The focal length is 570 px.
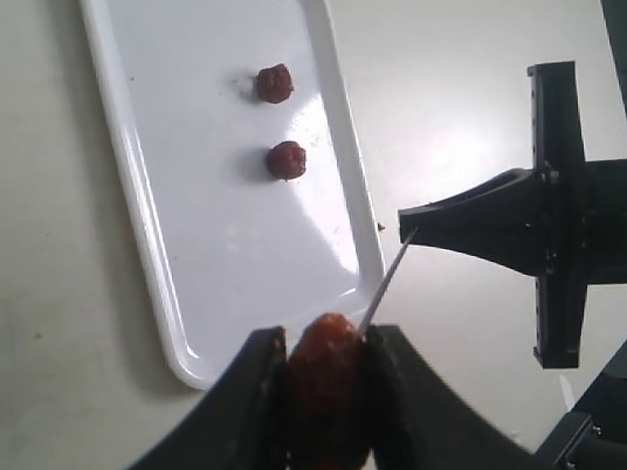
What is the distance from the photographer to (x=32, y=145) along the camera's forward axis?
0.292 m

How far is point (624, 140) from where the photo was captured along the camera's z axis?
34.22 inches

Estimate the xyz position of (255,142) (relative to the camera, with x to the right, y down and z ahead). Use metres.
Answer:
(-0.039, -0.063, 0.387)

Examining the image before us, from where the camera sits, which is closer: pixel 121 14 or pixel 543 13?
pixel 121 14

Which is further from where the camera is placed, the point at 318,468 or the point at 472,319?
the point at 472,319

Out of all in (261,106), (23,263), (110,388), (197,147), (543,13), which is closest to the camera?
(23,263)

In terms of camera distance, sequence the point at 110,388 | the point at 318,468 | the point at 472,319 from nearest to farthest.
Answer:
1. the point at 318,468
2. the point at 110,388
3. the point at 472,319

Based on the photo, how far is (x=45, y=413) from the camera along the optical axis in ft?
0.941

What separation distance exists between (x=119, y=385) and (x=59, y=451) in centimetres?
4.1

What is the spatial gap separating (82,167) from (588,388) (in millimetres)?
658

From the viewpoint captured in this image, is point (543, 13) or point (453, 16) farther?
point (543, 13)

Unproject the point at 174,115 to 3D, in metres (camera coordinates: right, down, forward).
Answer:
(-0.084, -0.073, 0.347)

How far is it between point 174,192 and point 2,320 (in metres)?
0.113

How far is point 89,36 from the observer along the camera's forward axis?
0.310m

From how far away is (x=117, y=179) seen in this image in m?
0.321

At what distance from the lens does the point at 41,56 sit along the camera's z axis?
0.298 metres

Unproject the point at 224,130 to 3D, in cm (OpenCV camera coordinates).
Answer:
(-5.8, -6.8, 37.1)

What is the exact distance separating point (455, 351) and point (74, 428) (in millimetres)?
339

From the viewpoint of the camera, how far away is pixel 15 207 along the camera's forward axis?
0.933ft

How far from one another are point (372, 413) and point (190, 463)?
0.045 m

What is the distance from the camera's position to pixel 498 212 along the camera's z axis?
25.8cm

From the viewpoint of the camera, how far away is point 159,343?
0.330 meters

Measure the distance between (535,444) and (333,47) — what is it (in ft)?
1.474
